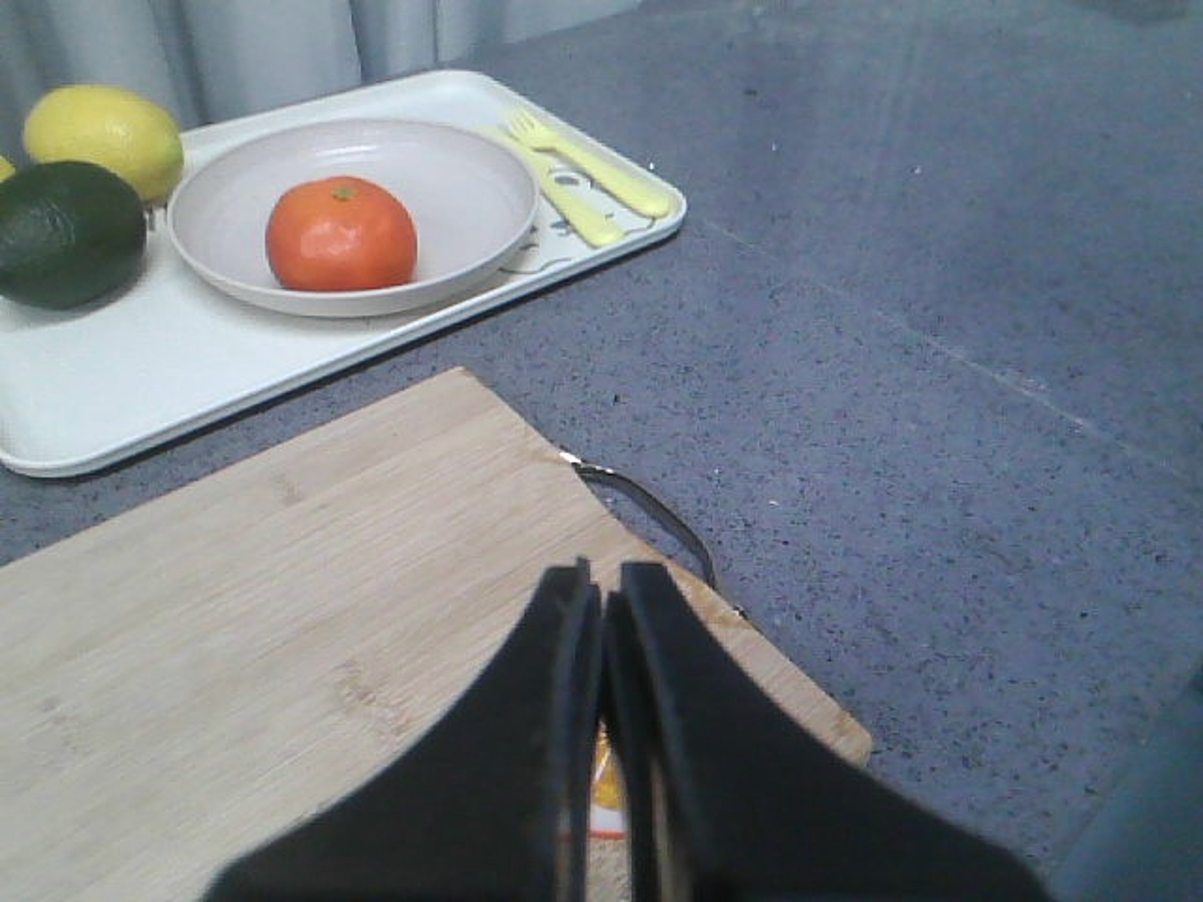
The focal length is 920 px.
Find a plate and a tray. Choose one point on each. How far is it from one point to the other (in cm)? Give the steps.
Plate: at (470, 192), depth ≈ 57.3 cm
Tray: at (102, 384), depth ≈ 42.7 cm
Difference across the image ≈ 19.2 cm
Depth difference = 57.3 - 42.7 = 14.6 cm
Straight-line distance = √(difference across the image² + depth difference²) = √(19.2² + 14.6²) = 24.1 cm
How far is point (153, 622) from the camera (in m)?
0.315
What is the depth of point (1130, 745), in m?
0.306
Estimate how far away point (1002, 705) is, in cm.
31.7
